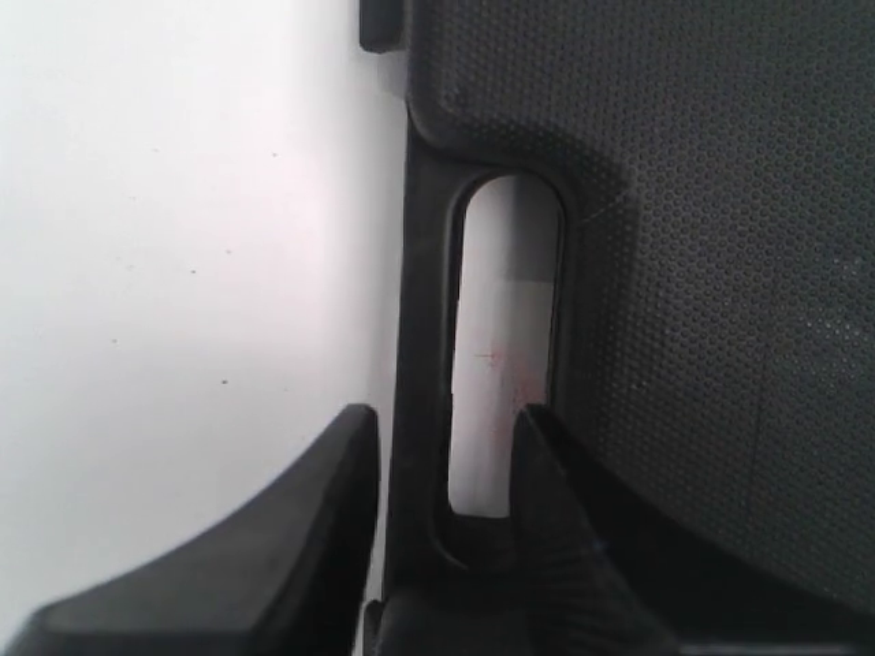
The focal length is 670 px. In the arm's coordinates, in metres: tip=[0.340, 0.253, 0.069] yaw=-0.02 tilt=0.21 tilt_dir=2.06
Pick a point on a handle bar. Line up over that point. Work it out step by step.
Handle bar: at (420, 313)
Going straight down, the gripper lands at: (458, 405)
Offset right in the picture ~ -0.009 m
Offset up in the picture ~ 0.024 m
Picture right, in the arm's axes = (cos(yaw), sin(yaw)) = (cos(-0.02), sin(-0.02)) = (1.000, -0.020)
Picture up, in the arm's axes = (-sin(yaw), cos(yaw)) = (0.020, 1.000)
Move = offset right * picture right + offset up * picture up = -0.009 * (1.000, -0.020) + 0.024 * (0.020, 1.000) = (-0.009, 0.024) m
New position = tip + move = (0.340, 0.253) + (-0.009, 0.024) = (0.331, 0.277) m
Distance to move = sqrt((-0.009)**2 + 0.024**2) = 0.026 m
Lined up before moving (within 0.02 m)? 0.026 >= 0.02, so no
